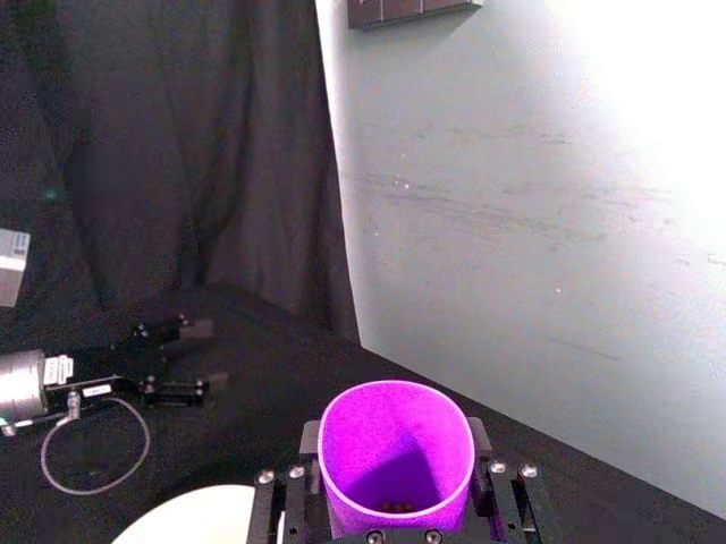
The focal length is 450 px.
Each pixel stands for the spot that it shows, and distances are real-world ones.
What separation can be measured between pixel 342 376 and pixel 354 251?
49.7cm

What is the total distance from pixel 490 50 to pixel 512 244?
0.310 metres

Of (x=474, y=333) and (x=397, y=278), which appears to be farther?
(x=397, y=278)

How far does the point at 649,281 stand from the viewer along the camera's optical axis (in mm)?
622

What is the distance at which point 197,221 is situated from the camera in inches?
34.98

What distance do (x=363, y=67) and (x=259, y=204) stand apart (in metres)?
0.349

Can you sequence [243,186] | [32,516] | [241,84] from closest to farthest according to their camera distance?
[32,516]
[241,84]
[243,186]

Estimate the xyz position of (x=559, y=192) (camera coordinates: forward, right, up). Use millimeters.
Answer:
(676, 300, 123)

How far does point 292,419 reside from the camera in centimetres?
51.4

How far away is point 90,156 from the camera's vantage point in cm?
74.1

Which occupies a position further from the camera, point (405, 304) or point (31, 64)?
point (405, 304)

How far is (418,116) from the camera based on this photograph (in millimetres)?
820

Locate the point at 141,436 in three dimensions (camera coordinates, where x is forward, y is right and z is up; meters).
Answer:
(0.494, -0.246, -0.183)

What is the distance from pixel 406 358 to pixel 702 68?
73.6 centimetres

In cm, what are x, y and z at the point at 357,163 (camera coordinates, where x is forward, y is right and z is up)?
(96.2, -0.9, 23.5)

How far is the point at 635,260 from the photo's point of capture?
62.7 cm

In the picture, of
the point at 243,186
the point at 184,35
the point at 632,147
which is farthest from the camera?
the point at 243,186

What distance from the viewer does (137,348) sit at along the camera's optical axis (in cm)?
42.8

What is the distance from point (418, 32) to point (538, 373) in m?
0.636

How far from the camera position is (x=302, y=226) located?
0.973m

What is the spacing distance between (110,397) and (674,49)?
739mm

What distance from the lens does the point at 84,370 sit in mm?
397

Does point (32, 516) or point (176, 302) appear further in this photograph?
point (176, 302)
